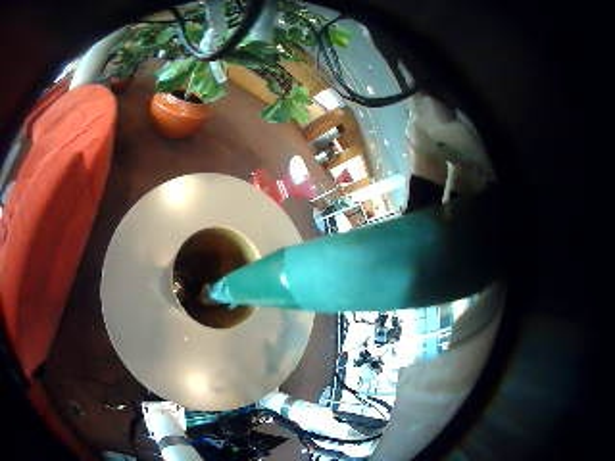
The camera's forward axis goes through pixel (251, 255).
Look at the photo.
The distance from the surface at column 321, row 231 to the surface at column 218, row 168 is 264 cm.
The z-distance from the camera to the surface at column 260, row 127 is 271 cm.
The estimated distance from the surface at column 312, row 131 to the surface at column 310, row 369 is 863 cm.
